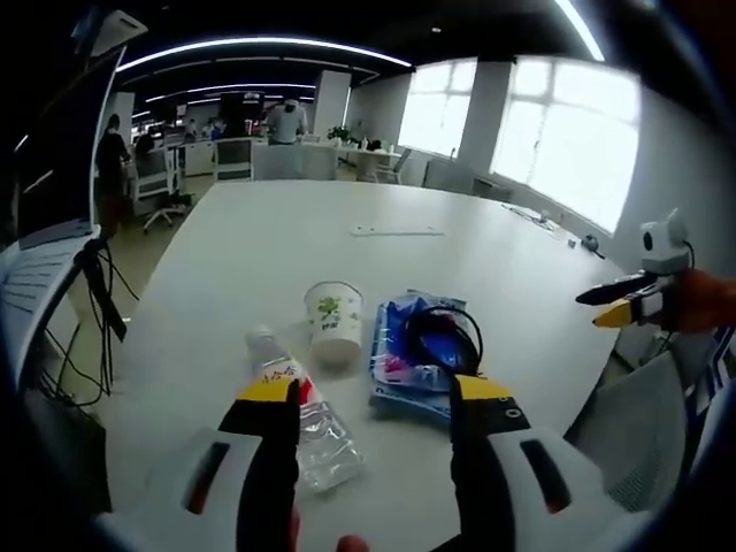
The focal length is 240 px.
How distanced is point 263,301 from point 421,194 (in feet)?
3.26

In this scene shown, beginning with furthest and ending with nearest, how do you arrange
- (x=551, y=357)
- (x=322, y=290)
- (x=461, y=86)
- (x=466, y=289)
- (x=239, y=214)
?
(x=461, y=86)
(x=239, y=214)
(x=466, y=289)
(x=551, y=357)
(x=322, y=290)

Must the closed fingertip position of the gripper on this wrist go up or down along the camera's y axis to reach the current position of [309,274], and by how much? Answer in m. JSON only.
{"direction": "up", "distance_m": 0.050}

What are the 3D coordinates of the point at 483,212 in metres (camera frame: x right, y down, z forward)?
(0.556, -0.320, 1.138)

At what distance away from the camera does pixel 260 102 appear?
241.5cm

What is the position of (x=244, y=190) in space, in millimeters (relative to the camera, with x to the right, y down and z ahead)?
(-504, -321, 792)

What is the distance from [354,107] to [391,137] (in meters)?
2.45

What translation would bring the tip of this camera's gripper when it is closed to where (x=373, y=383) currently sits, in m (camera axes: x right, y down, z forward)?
(0.000, 0.063, 0.109)

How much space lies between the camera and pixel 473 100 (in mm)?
2614

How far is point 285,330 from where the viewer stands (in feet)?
0.96

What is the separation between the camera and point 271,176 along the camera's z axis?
1.03m

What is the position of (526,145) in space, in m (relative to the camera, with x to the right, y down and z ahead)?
(1.815, -1.555, 2.213)

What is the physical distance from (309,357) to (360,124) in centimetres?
694.9

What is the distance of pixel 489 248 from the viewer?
681mm

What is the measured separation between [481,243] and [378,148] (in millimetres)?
3554

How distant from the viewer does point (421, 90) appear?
143.23 inches

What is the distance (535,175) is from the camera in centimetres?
221.5

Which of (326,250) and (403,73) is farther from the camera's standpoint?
(403,73)

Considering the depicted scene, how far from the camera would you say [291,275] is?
0.40 meters

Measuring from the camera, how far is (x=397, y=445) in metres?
0.19

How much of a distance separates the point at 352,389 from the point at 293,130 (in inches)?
114.69

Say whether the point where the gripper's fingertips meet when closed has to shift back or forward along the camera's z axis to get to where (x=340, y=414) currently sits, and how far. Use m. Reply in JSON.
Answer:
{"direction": "forward", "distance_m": 0.088}

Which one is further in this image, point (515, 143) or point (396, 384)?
point (515, 143)

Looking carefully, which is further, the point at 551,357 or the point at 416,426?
the point at 551,357

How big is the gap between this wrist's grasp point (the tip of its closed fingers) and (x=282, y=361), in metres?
0.11

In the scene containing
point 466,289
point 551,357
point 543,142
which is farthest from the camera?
point 543,142

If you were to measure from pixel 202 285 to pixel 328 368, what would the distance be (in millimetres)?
254
